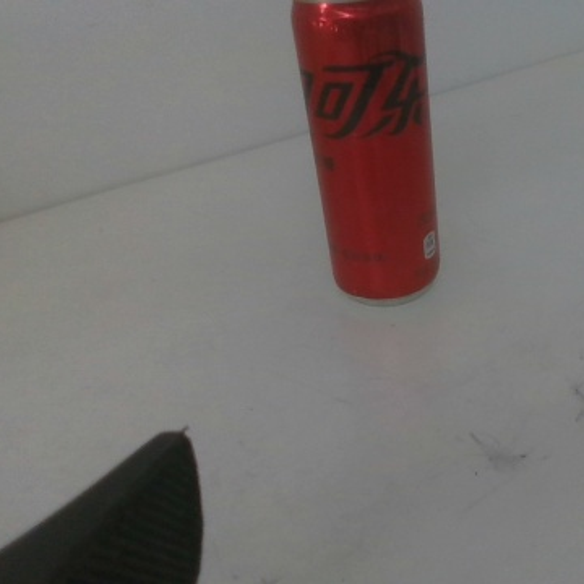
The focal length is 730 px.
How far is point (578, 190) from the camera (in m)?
0.482
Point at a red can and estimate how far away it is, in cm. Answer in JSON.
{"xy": [357, 38], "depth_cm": 28.5}
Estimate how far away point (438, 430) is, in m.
0.301
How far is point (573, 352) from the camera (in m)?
0.341
